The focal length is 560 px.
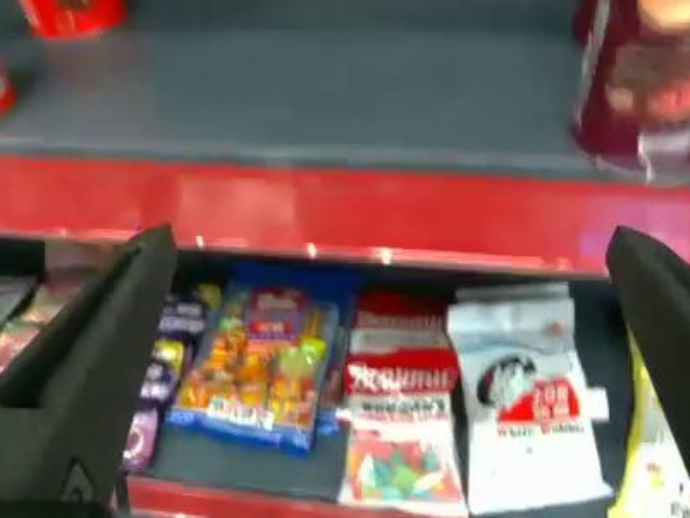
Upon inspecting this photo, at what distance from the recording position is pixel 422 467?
56.0 cm

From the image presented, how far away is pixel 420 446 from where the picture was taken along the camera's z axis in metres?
0.568

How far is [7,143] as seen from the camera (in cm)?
28.8

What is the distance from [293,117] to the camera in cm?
28.9

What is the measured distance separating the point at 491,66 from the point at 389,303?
1.407 ft

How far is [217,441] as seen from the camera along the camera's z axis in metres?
0.609

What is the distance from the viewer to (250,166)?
0.266m

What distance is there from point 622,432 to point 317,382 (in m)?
0.324

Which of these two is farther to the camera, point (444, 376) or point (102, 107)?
point (444, 376)

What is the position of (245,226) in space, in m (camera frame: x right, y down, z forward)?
(-0.047, -0.015, 0.271)

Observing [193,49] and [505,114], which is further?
[193,49]

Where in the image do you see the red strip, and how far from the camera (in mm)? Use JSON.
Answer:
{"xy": [367, 210], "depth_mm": 260}

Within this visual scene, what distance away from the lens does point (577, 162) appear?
0.804ft

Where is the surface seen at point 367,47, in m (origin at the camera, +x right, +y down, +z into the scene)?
(0.014, -0.130, 0.350)

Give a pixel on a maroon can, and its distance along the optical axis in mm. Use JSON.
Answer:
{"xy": [675, 57], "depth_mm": 205}

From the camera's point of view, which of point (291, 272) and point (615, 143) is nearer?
point (615, 143)

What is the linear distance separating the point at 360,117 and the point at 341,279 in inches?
17.65

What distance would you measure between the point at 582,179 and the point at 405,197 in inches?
3.00

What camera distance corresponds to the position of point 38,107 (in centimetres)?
31.8
